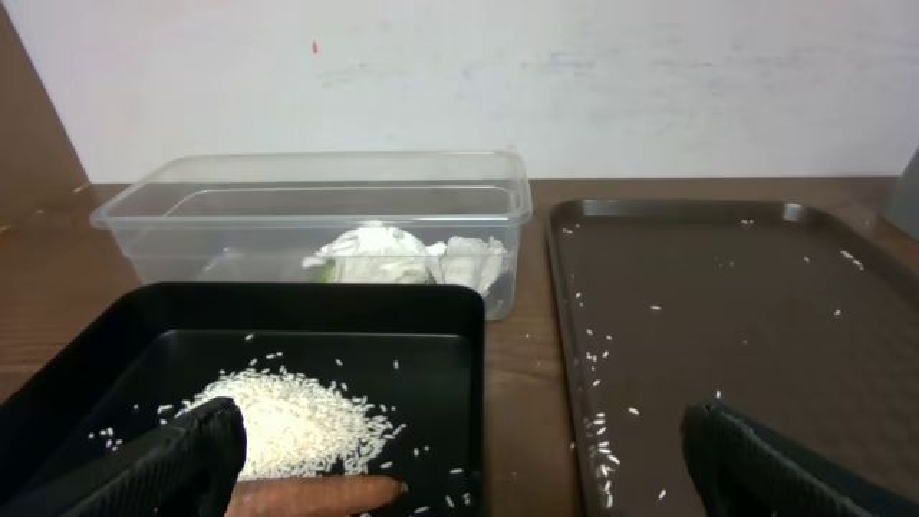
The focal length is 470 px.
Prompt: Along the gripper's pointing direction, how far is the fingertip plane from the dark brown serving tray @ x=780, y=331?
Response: Around 8.7 inches forward.

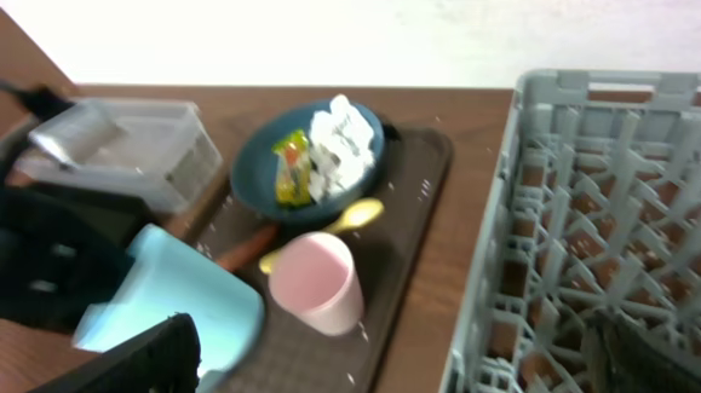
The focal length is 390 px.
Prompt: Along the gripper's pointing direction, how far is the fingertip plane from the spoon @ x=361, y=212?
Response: Around 13.8 inches forward.

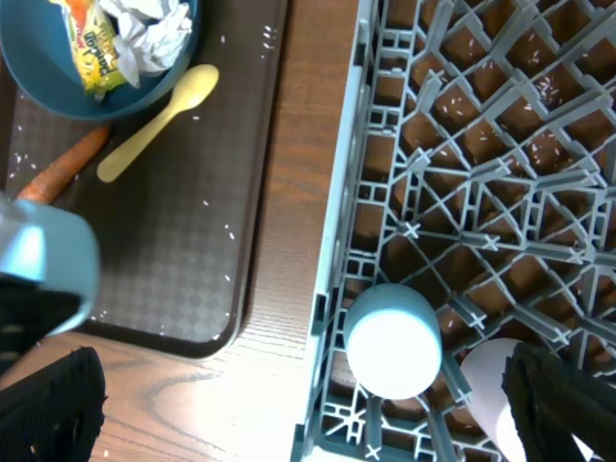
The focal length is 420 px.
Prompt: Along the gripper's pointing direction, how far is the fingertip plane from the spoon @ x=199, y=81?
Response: Around 13.7 inches forward.

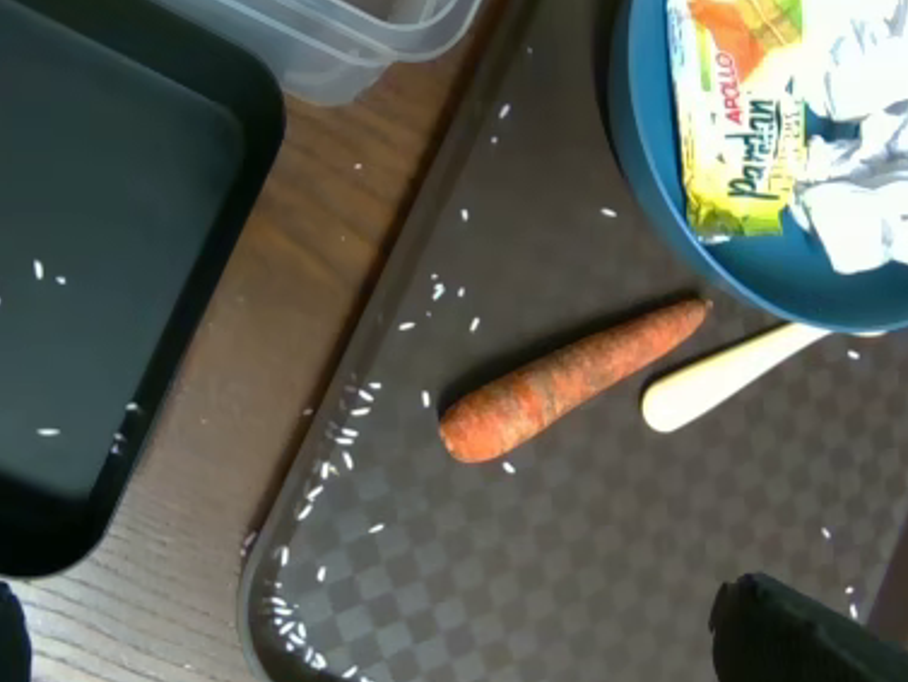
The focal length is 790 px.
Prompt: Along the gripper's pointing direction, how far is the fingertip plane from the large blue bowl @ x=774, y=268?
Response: Around 9.5 inches forward.

